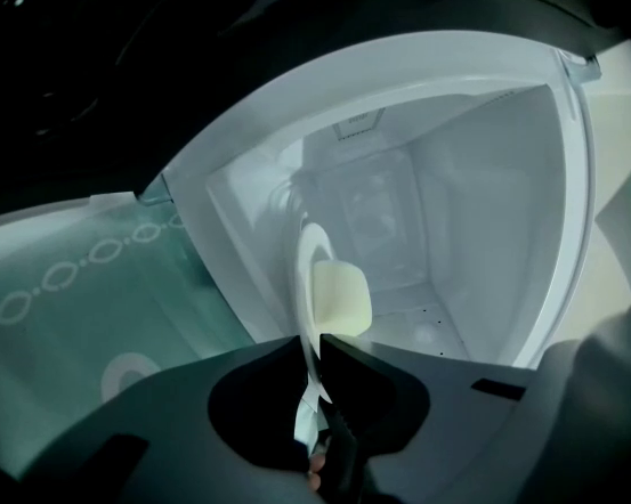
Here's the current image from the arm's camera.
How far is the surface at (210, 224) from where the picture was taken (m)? Estimated at 0.080 metres.
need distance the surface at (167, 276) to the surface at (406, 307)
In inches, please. 13.4 inches or so.
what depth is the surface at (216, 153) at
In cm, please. It's about 6.0 centimetres away.
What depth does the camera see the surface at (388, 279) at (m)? Estimated at 0.345 metres.
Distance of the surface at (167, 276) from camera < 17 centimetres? Yes.
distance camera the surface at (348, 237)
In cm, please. Approximately 33.0 centimetres.
